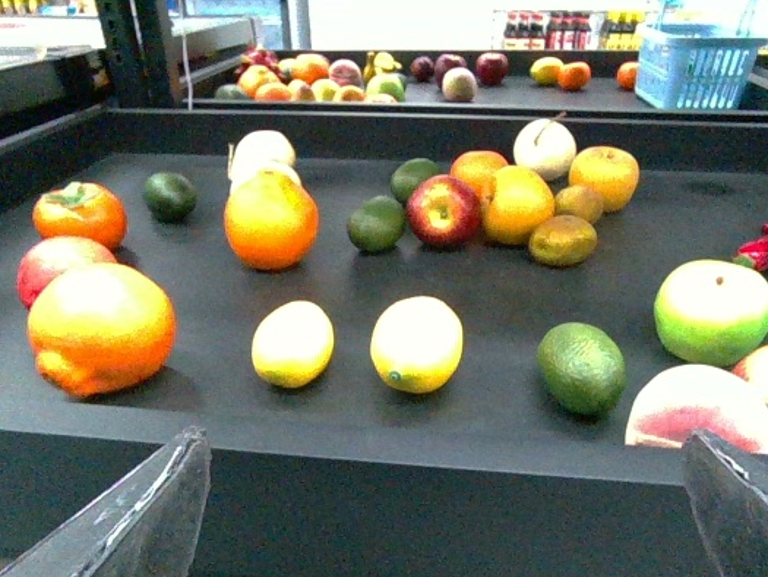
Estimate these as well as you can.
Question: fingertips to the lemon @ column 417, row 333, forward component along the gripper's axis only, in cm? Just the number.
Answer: 27.3

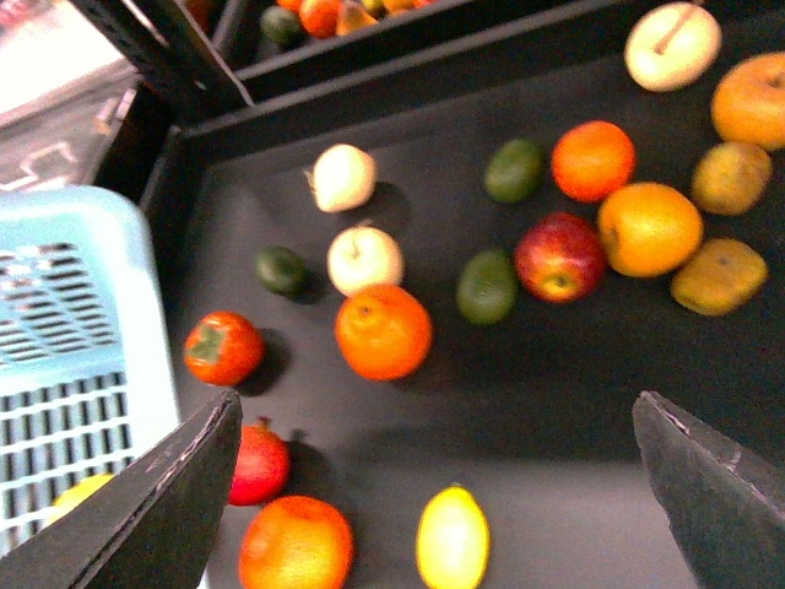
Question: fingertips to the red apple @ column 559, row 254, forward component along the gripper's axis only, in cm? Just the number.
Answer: 32.6

